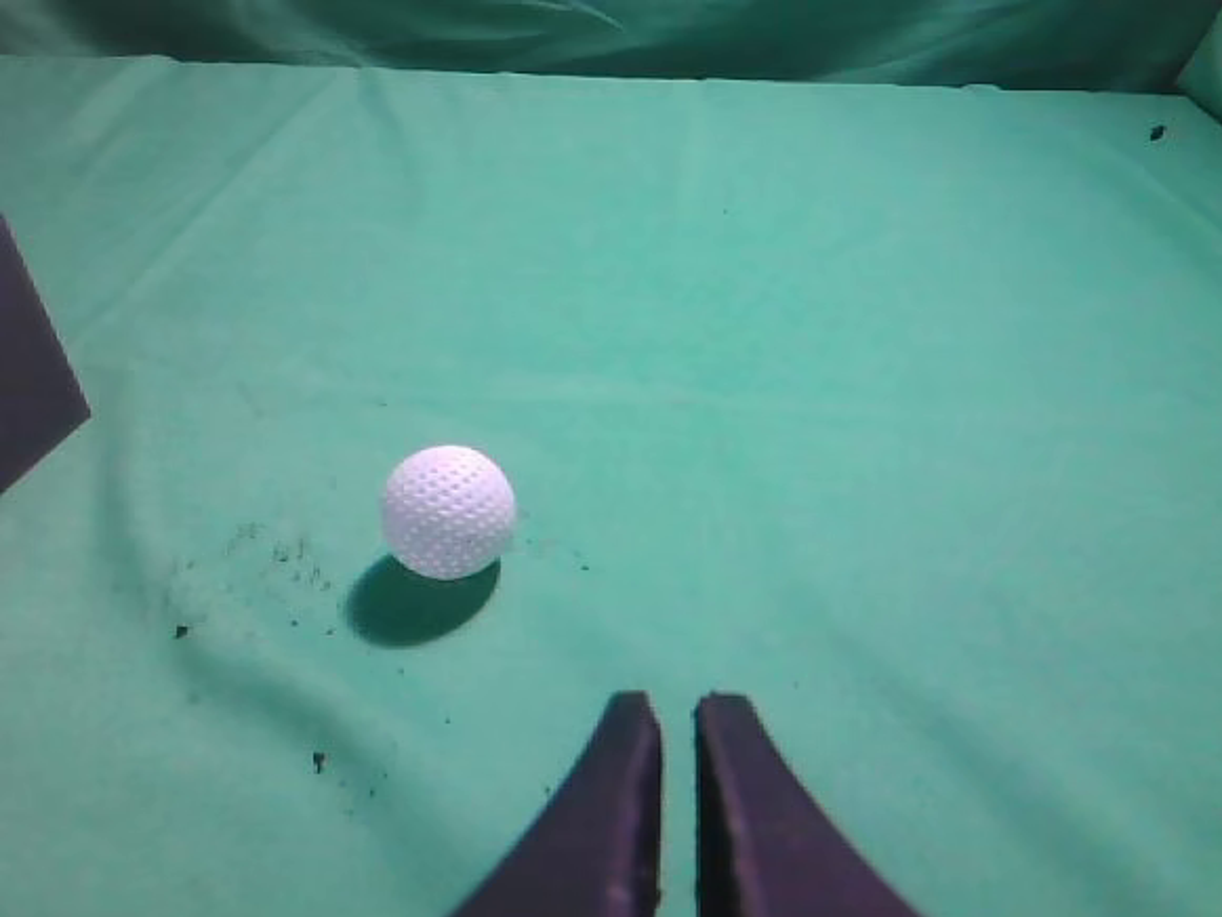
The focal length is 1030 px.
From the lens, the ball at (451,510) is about 12 in away.
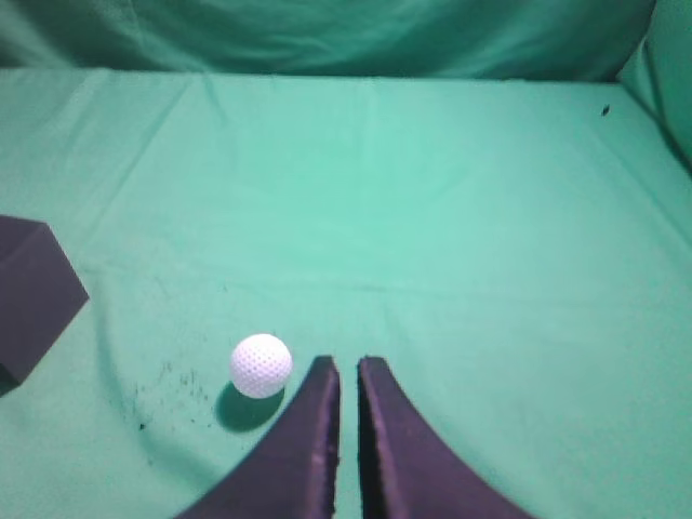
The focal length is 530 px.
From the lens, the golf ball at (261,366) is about 13 in away.
